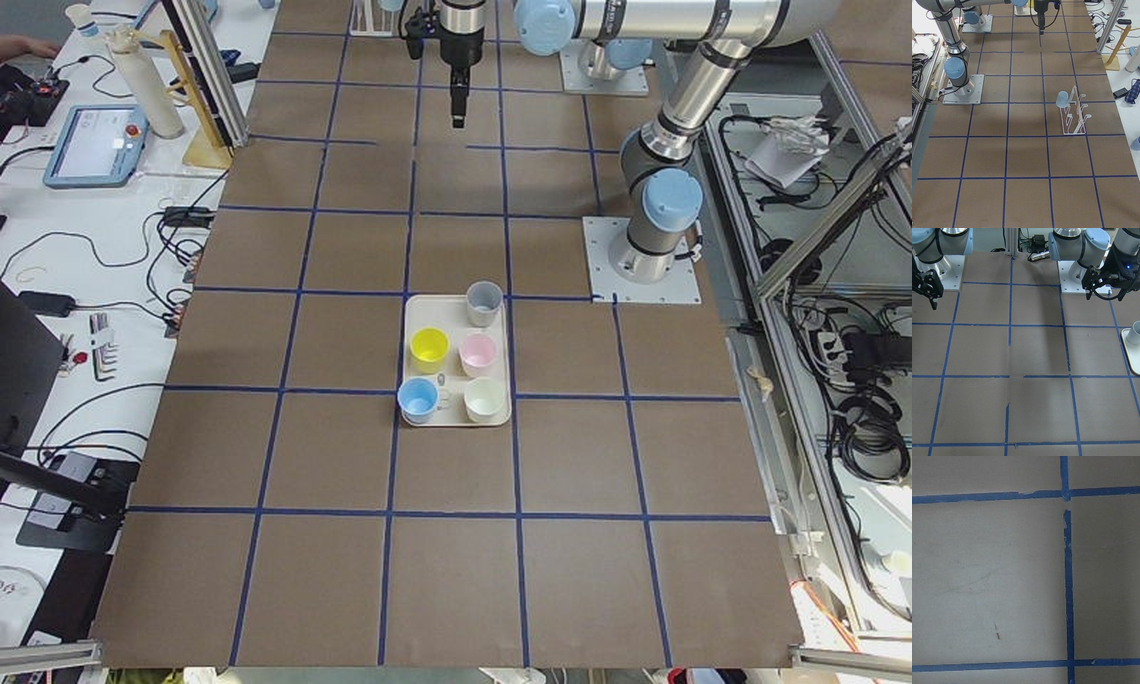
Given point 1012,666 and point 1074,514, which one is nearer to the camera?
point 1074,514

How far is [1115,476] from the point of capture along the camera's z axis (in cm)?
44.5

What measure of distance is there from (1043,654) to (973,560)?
0.17 metres

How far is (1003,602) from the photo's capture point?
476mm

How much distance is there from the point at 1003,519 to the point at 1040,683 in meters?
0.24

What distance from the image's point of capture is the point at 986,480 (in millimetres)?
452

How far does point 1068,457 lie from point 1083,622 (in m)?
0.23

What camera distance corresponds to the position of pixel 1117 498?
450 millimetres

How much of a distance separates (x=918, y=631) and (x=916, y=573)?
0.274 ft

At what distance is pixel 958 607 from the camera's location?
1.575 feet

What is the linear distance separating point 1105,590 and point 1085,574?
36 millimetres

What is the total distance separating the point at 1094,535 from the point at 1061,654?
17.5 centimetres

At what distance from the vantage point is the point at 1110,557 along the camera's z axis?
0.46 meters

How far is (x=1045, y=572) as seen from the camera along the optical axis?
468 mm

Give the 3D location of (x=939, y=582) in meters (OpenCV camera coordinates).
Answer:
(-0.121, 0.017, 0.475)

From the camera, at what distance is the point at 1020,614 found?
47.8 centimetres

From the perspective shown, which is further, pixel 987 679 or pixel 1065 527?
pixel 987 679

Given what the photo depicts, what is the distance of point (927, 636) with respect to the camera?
0.49 metres

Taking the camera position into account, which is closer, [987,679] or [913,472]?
[913,472]

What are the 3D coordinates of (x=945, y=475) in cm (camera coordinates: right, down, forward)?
(-10.7, -12.6, 45.3)

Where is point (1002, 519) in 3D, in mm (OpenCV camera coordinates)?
(-32, -69, 459)
